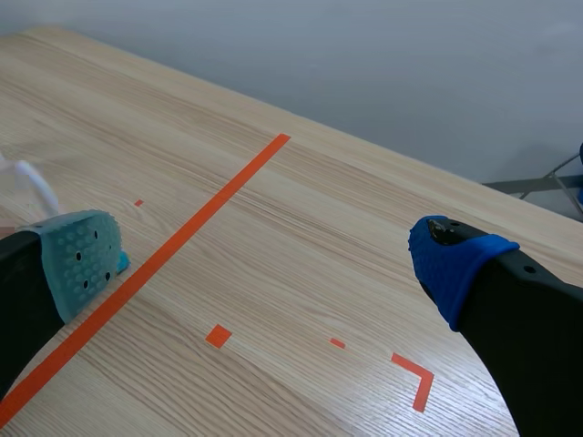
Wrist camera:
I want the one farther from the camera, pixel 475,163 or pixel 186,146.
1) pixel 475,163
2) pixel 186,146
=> 1
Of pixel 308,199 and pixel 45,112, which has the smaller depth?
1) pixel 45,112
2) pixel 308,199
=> 2
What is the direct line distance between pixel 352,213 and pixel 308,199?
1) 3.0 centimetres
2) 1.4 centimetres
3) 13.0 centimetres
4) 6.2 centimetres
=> 4
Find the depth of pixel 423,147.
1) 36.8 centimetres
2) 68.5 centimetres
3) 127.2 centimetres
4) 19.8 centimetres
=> 3
